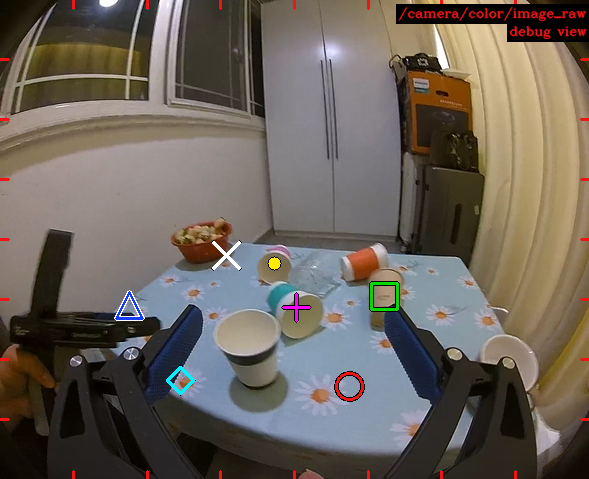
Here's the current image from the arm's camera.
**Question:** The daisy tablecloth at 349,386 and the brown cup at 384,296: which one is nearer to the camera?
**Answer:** The daisy tablecloth

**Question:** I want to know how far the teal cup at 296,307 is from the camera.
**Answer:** 323 millimeters

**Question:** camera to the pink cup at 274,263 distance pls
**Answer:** 474 millimeters

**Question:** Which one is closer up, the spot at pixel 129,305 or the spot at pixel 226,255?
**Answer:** The spot at pixel 129,305

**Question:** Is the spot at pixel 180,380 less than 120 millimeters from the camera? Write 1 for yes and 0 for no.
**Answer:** 0

